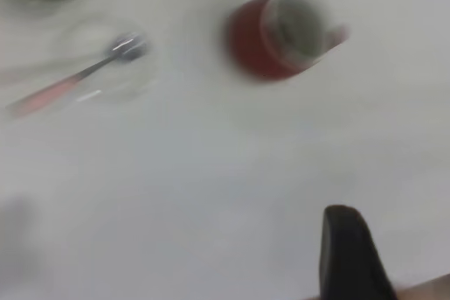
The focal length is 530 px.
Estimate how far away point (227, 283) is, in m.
0.55
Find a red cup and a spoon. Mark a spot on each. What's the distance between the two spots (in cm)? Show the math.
Red cup: pixel (280, 31), depth ≈ 50.4 cm
Spoon: pixel (127, 49), depth ≈ 52.3 cm
Gap in the image plane ≈ 14.8 cm
Depth gap = 52.3 - 50.4 = 1.9 cm
Distance = sqrt(gap in the image plane^2 + depth gap^2) = sqrt(14.8^2 + 1.9^2) = 14.9 cm
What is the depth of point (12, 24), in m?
0.47
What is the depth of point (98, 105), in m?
0.50
